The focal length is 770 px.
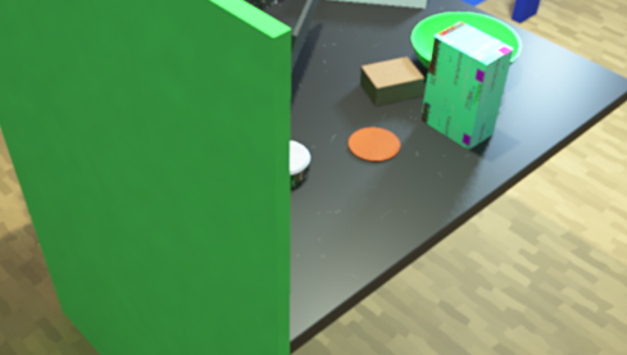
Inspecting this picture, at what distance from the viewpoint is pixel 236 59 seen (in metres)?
0.725

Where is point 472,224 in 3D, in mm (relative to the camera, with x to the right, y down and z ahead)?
(429, 129, 2118)

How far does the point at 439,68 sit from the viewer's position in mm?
1275

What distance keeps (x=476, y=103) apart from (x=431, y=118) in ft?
0.366

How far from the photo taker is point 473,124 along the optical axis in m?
1.271

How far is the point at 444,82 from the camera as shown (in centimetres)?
128.0

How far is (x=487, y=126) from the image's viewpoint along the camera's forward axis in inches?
51.51

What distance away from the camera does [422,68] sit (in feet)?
4.856

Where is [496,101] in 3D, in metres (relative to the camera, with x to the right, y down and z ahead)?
(0.295, -0.121, 1.283)

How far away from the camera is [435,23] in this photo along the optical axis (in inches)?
59.48

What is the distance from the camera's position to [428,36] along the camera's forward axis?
4.940ft

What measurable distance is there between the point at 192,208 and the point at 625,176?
1677mm

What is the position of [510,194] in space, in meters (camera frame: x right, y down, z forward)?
(0.552, 0.048, 2.212)

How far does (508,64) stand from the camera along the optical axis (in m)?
1.242
